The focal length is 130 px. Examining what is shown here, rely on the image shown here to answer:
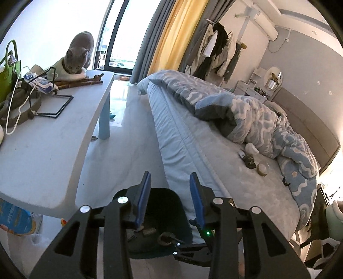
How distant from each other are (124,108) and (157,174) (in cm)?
77.9

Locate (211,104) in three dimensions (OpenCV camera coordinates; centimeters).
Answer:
(14.2, -13.3, 43.1)

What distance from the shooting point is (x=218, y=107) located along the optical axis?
1.377 feet

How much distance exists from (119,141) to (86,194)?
454mm

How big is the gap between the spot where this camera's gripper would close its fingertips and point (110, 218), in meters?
0.08

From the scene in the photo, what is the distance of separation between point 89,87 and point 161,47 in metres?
1.55

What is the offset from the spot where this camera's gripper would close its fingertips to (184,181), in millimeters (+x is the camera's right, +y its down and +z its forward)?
(46, 98, 300)

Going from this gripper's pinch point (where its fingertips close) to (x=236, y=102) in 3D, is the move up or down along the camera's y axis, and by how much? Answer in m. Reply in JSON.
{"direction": "up", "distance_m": 0.169}

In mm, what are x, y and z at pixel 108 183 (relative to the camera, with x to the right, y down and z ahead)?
(-334, 224, 636)

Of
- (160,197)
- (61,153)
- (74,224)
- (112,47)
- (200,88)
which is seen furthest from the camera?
(112,47)

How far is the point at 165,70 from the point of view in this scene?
0.92 metres

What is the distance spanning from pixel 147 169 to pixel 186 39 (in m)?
1.81

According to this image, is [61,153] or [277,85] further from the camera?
[277,85]

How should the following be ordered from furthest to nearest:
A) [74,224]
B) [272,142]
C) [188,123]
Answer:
[272,142] > [188,123] > [74,224]

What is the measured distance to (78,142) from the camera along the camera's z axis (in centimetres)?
22.6

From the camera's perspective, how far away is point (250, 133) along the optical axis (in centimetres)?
47.9

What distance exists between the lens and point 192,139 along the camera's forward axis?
455 mm

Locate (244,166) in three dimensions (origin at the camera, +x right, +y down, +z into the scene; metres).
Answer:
(0.243, 0.078, 0.377)

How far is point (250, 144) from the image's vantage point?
0.47 meters

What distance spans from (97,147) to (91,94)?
19.30 inches

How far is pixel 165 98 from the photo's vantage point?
744 millimetres

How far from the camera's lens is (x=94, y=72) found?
1.797ft

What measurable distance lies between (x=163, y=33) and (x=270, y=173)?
6.267 feet

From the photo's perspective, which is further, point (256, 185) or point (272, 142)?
point (272, 142)

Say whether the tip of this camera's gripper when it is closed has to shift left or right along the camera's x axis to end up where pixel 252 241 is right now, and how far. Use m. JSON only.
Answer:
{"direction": "right", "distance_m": 0.047}

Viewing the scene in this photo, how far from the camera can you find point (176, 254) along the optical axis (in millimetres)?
179

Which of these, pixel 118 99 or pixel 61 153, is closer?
pixel 61 153
